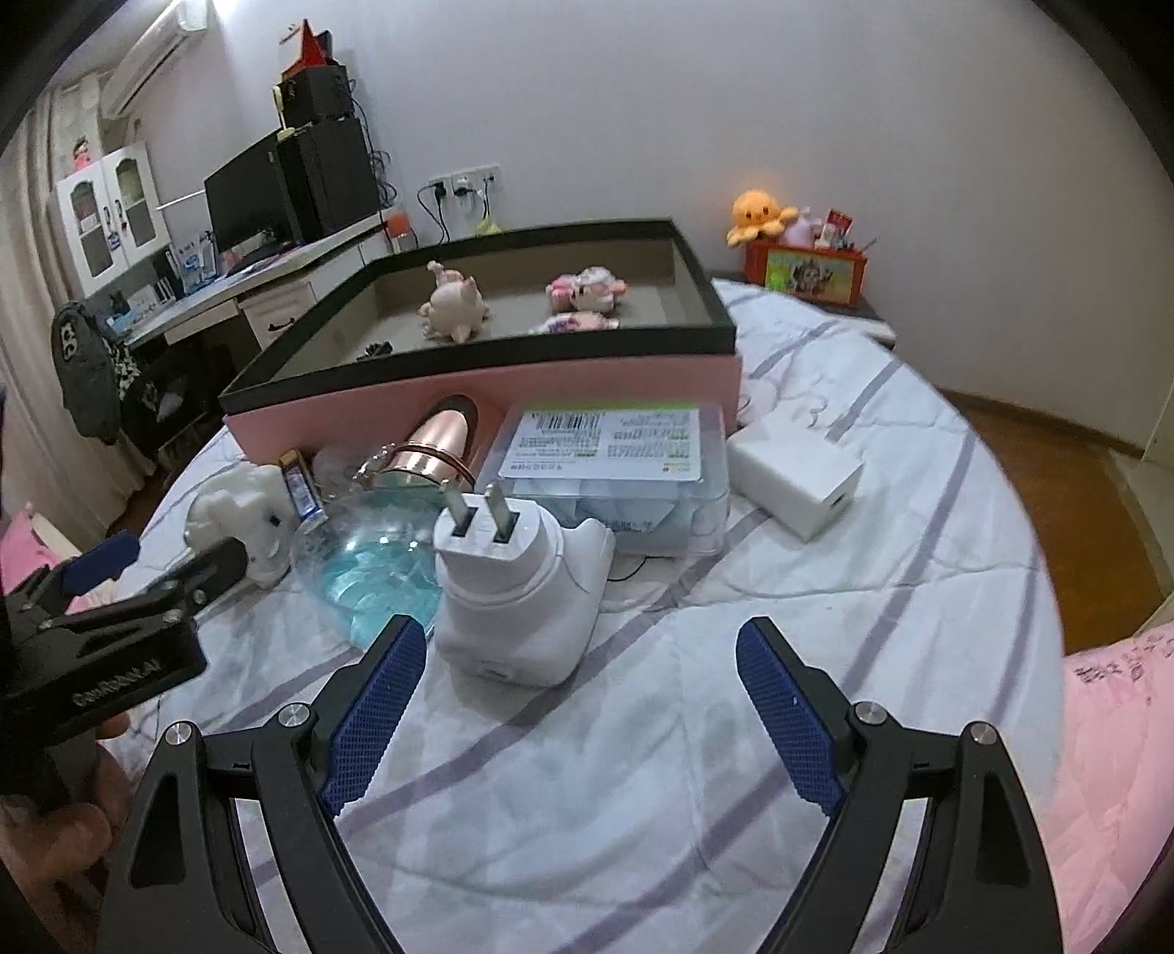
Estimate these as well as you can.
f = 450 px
Input: Which direction, right or left from the camera's perspective, does the white plug-in housing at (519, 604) travel if someone pushes it directly toward the white charger block at (797, 475)?
Output: Right
Input: The arm nudges the white charger block at (797, 475) directly toward the white plug-in housing. In which image direction does the white charger block at (797, 475) move, left or right?
Output: Left
